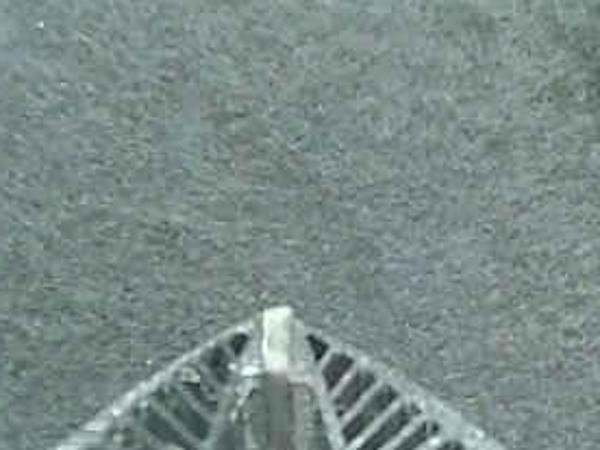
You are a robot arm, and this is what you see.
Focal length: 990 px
> Find the depth of pixel 492,394. Roughly is fine. Say it as you would aloud.
Fourteen centimetres.
> From where this photo was taken, how far away is pixel 29,105? Roughly is fine. Say it as you would aloud.
Fourteen centimetres.
> How far away from the viewer does pixel 535,333 sit? Roughly is fine. Say it as you would aloud.
Fourteen centimetres.
